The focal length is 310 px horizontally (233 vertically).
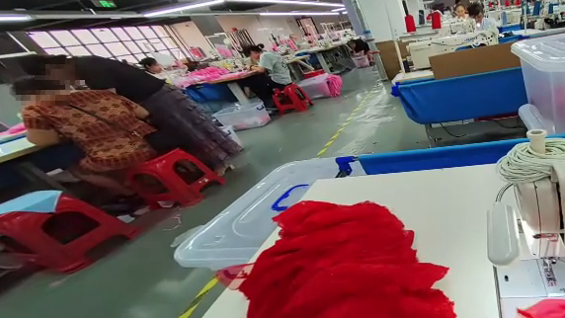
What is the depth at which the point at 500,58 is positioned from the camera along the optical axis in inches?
56.51

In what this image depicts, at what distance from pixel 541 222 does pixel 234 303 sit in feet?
1.401

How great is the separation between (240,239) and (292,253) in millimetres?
543

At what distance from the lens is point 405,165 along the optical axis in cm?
79.9

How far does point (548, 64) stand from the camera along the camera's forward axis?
634mm

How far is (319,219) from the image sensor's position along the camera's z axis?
1.513 feet

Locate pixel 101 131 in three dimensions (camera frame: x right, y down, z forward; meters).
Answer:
(-1.235, -0.285, 3.313)

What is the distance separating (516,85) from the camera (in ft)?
4.896

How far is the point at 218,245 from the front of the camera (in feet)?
3.155

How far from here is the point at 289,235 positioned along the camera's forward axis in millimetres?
462

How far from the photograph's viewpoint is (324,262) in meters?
0.393

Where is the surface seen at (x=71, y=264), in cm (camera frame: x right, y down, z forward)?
(-118.4, 88.1, 282.0)

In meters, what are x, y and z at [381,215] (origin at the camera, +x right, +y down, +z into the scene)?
(0.132, 0.112, 0.453)

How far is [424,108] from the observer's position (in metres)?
1.634
